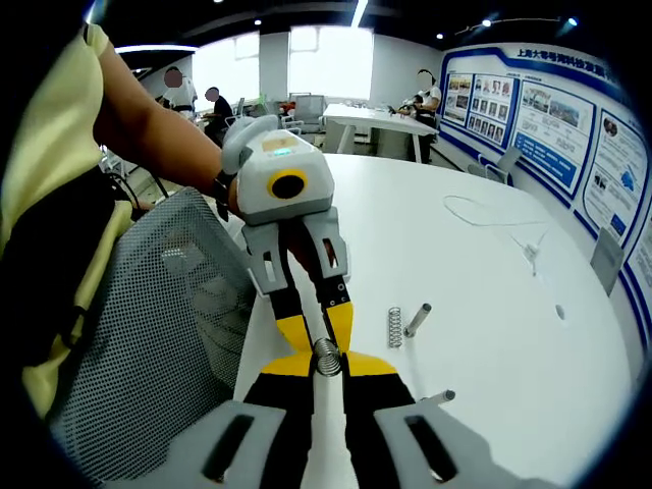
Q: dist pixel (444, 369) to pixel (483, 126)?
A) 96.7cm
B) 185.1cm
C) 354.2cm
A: C
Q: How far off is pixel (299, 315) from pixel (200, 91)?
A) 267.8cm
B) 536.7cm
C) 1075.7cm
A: B
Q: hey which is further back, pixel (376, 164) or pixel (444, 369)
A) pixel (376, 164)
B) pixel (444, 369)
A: A
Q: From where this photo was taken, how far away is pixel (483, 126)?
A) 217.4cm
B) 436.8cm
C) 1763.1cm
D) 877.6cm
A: A
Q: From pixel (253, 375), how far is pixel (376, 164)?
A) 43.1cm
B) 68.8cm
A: B
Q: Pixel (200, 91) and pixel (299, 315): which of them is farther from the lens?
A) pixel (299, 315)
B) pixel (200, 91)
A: B
